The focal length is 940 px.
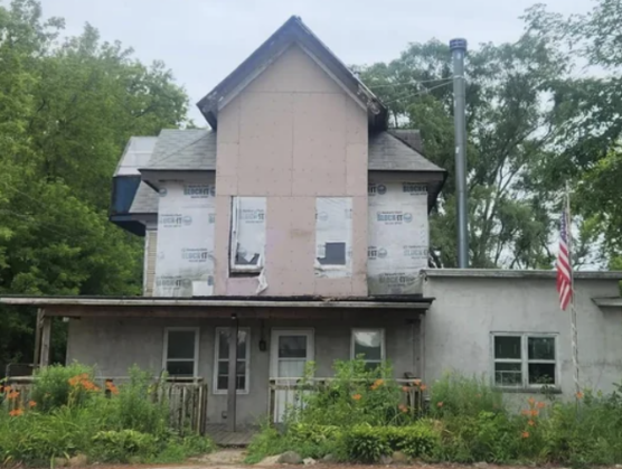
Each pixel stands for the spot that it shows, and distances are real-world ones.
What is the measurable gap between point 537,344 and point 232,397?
7.06 m

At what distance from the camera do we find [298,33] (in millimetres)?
25090

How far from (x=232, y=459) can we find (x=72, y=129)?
88.9 feet

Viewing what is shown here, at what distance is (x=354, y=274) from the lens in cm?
2451

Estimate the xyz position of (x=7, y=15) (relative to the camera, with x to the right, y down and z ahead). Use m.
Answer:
(-10.38, -7.50, 31.91)

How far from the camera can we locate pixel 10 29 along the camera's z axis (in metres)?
32.7

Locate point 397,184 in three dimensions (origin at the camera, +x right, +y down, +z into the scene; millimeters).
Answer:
(2353, -1369, 25353)

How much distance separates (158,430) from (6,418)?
8.18ft

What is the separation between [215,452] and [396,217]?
32.3 ft

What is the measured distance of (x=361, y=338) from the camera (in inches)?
891

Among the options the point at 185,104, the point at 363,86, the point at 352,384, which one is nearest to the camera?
the point at 352,384

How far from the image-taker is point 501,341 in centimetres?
2179

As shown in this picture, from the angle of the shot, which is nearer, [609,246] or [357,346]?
[357,346]

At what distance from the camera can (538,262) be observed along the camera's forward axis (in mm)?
44482

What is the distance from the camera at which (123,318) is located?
22361mm

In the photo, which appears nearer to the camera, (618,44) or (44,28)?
(618,44)

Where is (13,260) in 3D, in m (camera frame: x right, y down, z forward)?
(-11.19, 0.94, 35.88)

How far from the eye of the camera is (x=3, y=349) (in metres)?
36.7

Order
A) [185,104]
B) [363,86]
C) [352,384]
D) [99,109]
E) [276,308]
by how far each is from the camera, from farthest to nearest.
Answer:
[185,104]
[99,109]
[363,86]
[276,308]
[352,384]

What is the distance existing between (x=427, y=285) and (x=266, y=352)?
4.23 metres

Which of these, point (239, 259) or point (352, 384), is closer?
point (352, 384)

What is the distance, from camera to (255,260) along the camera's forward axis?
2454cm

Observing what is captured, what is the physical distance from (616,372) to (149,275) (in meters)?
13.2
